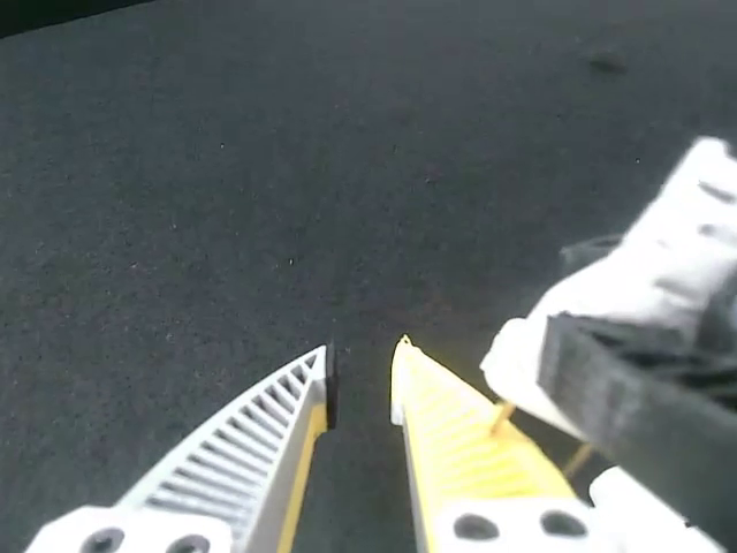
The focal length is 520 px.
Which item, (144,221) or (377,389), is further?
(144,221)

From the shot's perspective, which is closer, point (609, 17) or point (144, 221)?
point (144, 221)

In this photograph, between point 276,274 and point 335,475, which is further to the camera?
point 276,274

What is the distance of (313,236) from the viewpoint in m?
0.25

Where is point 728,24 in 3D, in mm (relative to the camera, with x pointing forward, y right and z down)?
(353, 254, -168)

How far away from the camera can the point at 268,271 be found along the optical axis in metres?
0.24

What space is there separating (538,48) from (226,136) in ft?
0.67

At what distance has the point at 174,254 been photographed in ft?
0.82

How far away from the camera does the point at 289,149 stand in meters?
0.29

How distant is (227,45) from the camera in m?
0.35

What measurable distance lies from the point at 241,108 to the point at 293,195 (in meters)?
0.08

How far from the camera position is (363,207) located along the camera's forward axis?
0.858ft

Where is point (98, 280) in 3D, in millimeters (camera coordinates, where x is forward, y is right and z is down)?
(241, -118, 4)

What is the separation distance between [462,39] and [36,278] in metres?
0.29

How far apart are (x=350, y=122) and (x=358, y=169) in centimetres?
4.0

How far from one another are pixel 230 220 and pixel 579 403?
212 millimetres

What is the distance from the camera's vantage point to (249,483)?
0.09 meters

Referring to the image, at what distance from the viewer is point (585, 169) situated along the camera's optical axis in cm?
27.2

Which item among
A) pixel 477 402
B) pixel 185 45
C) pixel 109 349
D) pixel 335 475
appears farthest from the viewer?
pixel 185 45

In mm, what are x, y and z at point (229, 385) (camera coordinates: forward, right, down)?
(208, -50, 45)

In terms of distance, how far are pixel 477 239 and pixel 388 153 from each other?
0.07 meters

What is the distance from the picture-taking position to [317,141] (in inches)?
11.51

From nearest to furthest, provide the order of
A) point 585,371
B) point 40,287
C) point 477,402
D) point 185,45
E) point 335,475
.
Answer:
point 585,371
point 477,402
point 335,475
point 40,287
point 185,45
